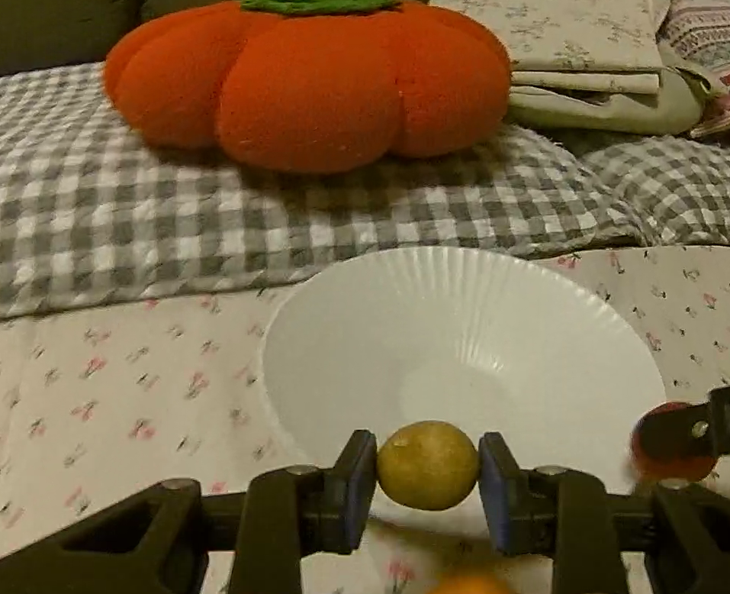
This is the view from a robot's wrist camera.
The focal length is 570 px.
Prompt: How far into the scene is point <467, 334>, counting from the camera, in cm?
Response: 34.0 cm

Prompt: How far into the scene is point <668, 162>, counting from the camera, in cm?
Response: 52.3 cm

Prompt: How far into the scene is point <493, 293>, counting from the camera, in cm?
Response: 34.9 cm

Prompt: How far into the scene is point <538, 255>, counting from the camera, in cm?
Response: 41.5 cm

